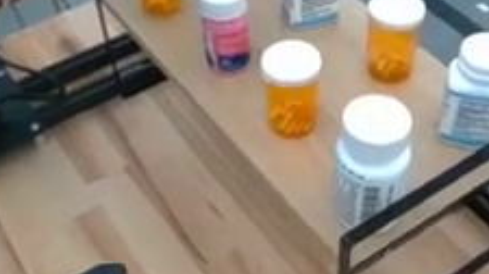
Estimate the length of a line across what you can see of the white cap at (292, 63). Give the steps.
True span ≈ 4.3 cm
Edge pixels: (261, 63), (320, 63)
Span in pixels = 320 − 261 = 59 px
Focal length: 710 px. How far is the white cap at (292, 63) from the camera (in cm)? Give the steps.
Depth = focal length × true span ÷ span in pixels = 710 × 4.3 ÷ 59 = 51.7 cm
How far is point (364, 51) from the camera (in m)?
0.636
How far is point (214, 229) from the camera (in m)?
0.693
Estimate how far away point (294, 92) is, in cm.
52.6
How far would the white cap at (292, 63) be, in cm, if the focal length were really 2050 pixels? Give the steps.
Depth = focal length × true span ÷ span in pixels = 2050 × 4.3 ÷ 59 = 149.4 cm
